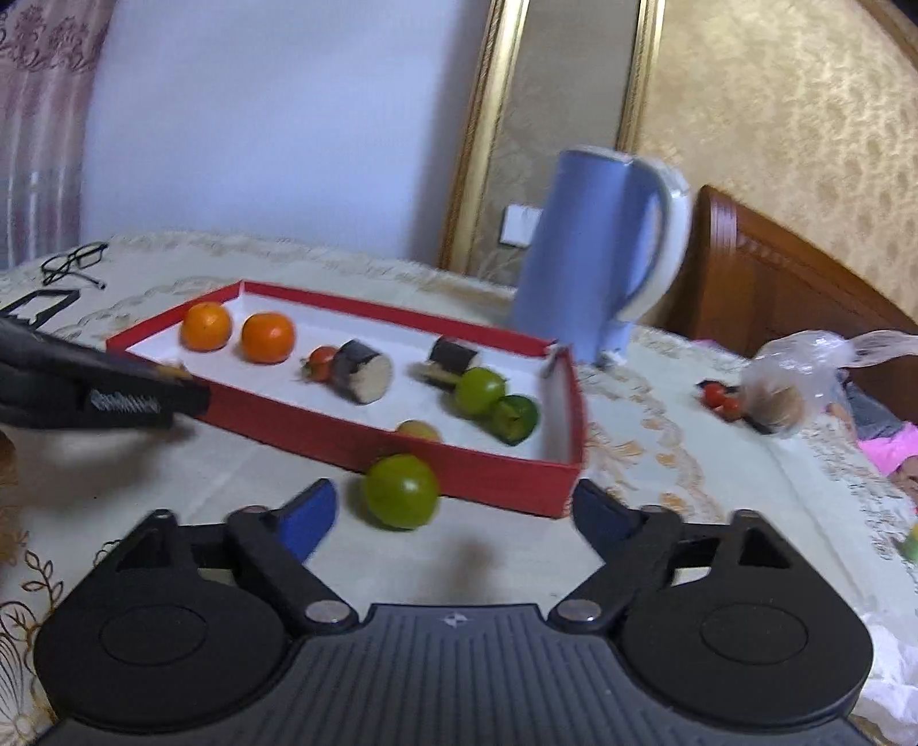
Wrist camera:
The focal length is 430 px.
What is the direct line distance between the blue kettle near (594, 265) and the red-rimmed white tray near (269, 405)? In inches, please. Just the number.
13.7
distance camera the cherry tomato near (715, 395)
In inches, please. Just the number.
16.0
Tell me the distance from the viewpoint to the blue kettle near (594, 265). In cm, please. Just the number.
41.9
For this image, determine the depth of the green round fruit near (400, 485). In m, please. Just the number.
0.185
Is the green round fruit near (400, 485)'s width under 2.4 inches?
yes
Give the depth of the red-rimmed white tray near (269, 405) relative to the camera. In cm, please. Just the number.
20.9
